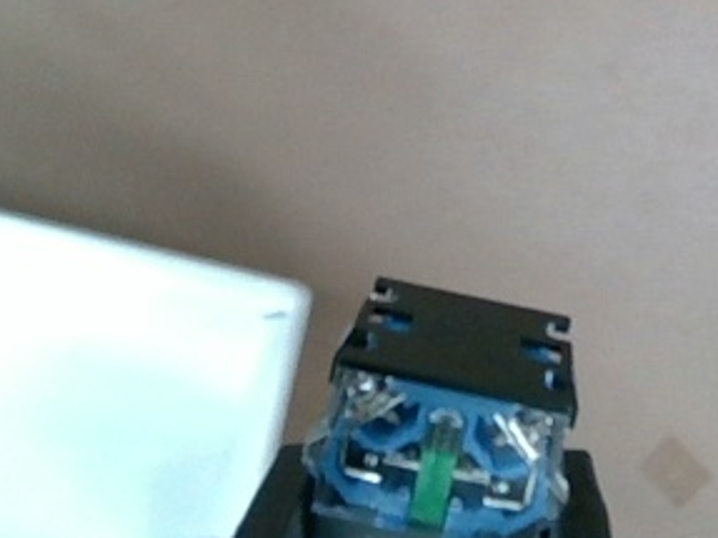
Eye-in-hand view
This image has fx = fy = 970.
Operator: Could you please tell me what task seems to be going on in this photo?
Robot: The task isn't clear, but the camera is looking at a plain tan surface with a white object on it.
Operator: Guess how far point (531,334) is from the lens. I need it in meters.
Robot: 0.153m
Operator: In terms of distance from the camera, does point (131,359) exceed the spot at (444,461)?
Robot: yes
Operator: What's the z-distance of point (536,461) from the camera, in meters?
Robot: 0.136m
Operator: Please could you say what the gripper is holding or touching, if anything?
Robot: It appears to be holding or touching nothing that can be clearly seen, as only a black and blue mechanism with a green strip is visible at the bottom edge.
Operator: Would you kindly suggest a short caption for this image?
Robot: Wrist-camera view of a tan surface
